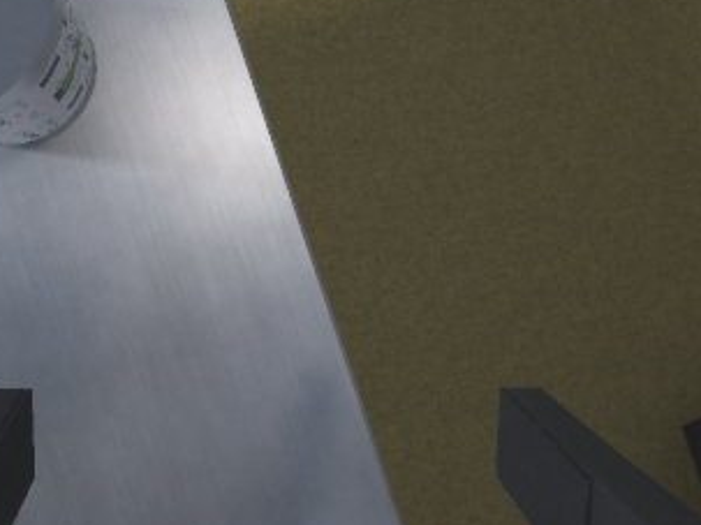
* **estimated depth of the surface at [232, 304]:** 26.0 cm
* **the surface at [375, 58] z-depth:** 117.5 cm
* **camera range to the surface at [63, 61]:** 16.6 cm
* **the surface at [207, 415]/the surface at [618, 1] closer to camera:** the surface at [207, 415]
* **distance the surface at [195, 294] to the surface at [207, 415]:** 4.8 cm
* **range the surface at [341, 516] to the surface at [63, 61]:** 21.0 cm
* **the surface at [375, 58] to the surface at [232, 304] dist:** 100.3 cm
